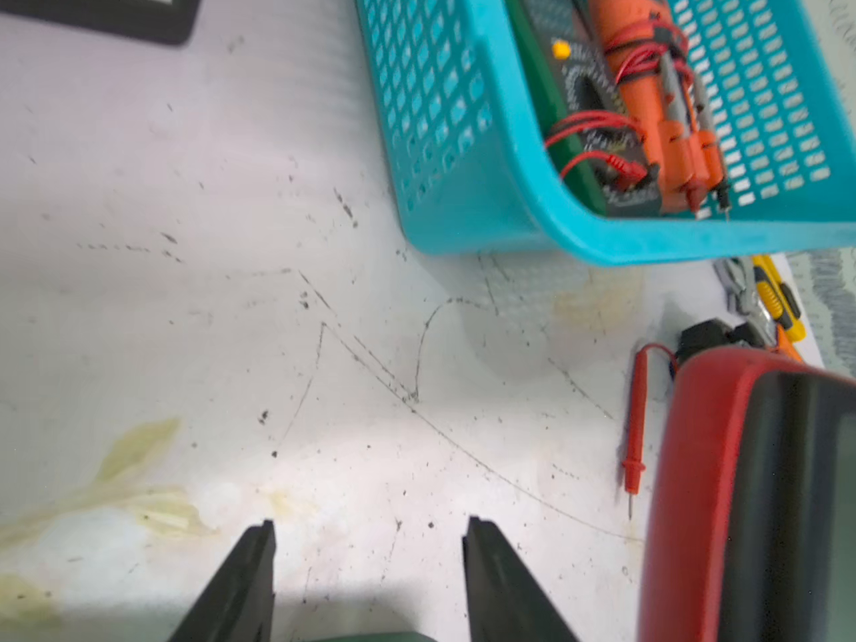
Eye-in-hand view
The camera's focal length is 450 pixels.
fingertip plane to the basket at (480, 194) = 10cm
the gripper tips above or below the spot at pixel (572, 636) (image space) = above
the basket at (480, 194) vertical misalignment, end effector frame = up 5cm
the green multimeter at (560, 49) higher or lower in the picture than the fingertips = higher
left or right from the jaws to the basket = right
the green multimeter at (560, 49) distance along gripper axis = 25cm
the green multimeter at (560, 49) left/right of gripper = right
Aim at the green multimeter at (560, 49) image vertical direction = up
